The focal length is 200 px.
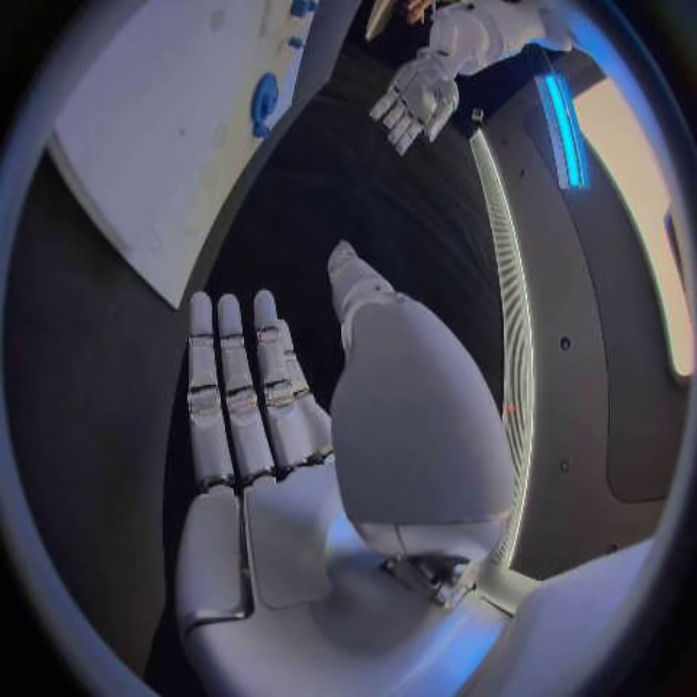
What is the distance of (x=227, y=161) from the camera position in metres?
0.173

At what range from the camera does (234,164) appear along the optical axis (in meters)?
0.192

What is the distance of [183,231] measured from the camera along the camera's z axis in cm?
15.3

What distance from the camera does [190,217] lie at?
156 mm
